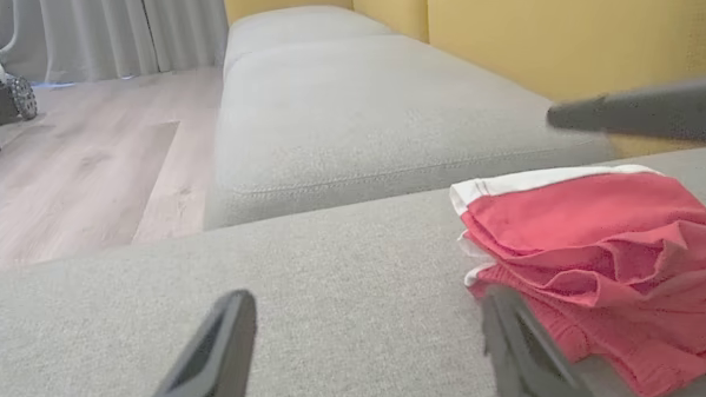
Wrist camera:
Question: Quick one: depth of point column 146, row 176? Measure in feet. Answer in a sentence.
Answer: Point column 146, row 176 has a depth from the camera of 6.0 ft.

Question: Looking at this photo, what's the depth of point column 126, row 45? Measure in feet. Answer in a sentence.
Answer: The camera is separated from point column 126, row 45 by 12.4 ft.

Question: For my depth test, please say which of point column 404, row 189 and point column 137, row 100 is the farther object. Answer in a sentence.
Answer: Comparing point column 137, row 100 and point column 404, row 189, the more distant object is point column 137, row 100.

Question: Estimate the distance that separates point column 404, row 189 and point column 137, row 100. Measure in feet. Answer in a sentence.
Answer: Measured in 3D, the distance from point column 404, row 189 to point column 137, row 100 is 8.4 ft.

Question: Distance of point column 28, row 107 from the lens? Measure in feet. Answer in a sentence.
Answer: The photo places point column 28, row 107 at a depth of 9.3 ft.

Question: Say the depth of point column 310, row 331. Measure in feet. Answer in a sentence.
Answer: Seen from the camera, point column 310, row 331 lies at a depth of 1.2 ft.

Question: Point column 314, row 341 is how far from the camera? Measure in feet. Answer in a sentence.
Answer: The estimated depth of point column 314, row 341 from the camera is 1.1 ft.

